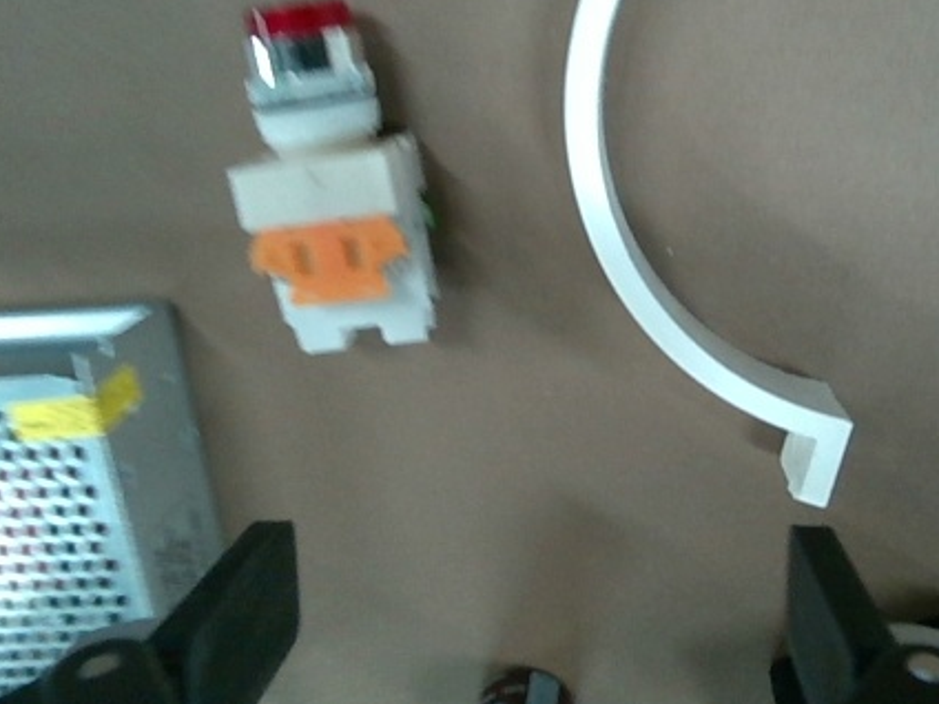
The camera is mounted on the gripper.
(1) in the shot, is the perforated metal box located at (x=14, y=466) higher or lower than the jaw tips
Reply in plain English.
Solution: The perforated metal box located at (x=14, y=466) is higher in the shot.
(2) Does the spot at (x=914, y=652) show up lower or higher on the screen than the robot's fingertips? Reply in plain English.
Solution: In the image, the spot at (x=914, y=652) appears lower than the robot's fingertips.
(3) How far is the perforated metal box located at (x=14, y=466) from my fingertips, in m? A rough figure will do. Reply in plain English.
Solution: The gap between the jaw tips and the perforated metal box located at (x=14, y=466) is about 0.13 meters.
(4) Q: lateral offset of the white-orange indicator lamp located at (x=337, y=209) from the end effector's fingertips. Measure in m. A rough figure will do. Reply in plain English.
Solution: The lateral offset of the white-orange indicator lamp located at (x=337, y=209) from the gripper fingertips is 0.05 meters to the left.
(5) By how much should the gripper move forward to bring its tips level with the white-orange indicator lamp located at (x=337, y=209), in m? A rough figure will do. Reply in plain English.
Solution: Only counting the approach direction, the white-orange indicator lamp located at (x=337, y=209) is forward of the fingertip plane by 0.03 meters.
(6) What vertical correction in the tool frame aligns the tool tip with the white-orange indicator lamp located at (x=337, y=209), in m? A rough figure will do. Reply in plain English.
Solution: To bring the jaws onto the white-orange indicator lamp located at (x=337, y=209) vertically in the wrist view, the gripper should travel 0.07 meters up.
